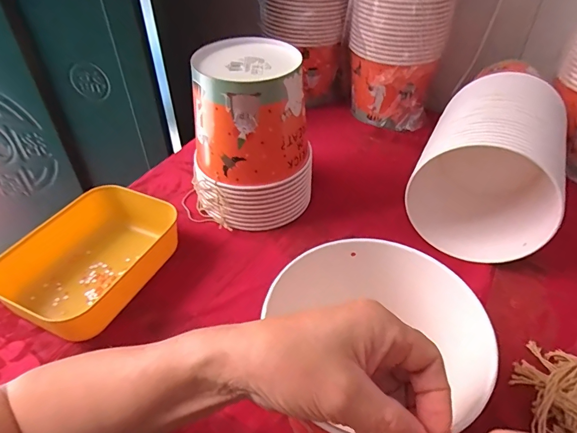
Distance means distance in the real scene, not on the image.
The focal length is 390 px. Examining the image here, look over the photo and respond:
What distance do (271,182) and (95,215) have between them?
237 millimetres

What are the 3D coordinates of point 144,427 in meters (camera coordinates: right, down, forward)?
(-0.094, 0.138, 0.257)

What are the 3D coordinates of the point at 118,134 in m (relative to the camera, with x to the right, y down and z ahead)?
(-0.362, -0.175, 0.840)

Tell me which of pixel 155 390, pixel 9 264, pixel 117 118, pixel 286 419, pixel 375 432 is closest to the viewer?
pixel 375 432

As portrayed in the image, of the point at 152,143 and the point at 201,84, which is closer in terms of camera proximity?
the point at 201,84

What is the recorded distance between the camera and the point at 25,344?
420 mm

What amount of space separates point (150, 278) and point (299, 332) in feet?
1.024

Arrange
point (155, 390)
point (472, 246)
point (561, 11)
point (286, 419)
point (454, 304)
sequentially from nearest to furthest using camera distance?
point (155, 390) → point (454, 304) → point (286, 419) → point (472, 246) → point (561, 11)

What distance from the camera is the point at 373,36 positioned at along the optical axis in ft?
2.113

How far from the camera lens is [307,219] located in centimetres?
58.0

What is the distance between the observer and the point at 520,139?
0.416 meters

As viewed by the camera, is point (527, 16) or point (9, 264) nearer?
point (9, 264)

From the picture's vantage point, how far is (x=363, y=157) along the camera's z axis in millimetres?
707

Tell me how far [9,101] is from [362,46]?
2.222ft

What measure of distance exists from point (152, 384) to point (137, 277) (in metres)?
0.220

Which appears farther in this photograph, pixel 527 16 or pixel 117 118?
pixel 117 118

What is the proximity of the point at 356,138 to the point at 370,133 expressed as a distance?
3.6 centimetres

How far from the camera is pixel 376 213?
0.615 m

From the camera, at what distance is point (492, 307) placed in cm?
44.2

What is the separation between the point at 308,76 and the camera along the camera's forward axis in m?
0.762

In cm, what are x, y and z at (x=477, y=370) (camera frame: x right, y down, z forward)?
(12.6, 10.3, 26.3)

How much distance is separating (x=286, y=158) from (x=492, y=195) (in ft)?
0.958

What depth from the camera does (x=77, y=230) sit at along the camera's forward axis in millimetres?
510
